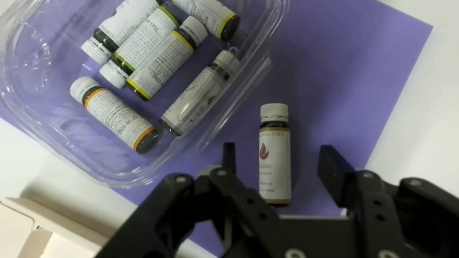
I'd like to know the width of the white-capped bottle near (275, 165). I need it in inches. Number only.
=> 1.0
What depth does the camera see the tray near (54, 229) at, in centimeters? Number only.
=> 19.7
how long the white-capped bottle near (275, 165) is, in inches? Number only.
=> 3.1
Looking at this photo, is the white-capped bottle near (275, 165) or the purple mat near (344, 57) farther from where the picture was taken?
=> purple mat
